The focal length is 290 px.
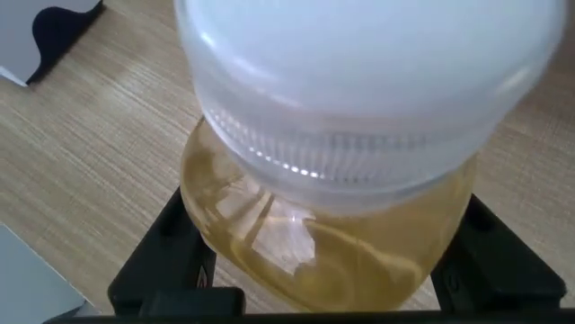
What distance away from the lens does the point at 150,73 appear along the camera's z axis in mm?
258

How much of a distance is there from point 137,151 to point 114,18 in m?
0.154

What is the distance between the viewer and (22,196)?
0.742 feet

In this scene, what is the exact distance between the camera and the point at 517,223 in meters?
0.186

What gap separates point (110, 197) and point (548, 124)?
320mm

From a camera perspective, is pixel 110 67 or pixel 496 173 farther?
pixel 110 67

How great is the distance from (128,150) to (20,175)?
90 mm

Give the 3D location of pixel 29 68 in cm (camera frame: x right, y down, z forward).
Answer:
(-21.7, -7.9, 24.5)

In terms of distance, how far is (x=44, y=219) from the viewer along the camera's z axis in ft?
0.713

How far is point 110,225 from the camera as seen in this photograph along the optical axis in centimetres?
21.0

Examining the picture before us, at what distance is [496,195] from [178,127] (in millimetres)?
233

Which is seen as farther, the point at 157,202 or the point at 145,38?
the point at 145,38

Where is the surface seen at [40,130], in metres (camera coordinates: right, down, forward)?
(-0.209, -0.028, 0.247)

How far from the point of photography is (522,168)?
199 mm

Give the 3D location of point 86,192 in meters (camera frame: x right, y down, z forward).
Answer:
(-0.152, 0.022, 0.222)

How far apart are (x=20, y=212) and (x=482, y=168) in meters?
0.338

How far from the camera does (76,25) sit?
10.37 inches

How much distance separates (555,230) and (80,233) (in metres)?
0.317

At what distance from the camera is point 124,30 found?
280 mm

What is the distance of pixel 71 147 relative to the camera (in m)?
0.238

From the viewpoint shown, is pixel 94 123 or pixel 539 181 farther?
pixel 94 123
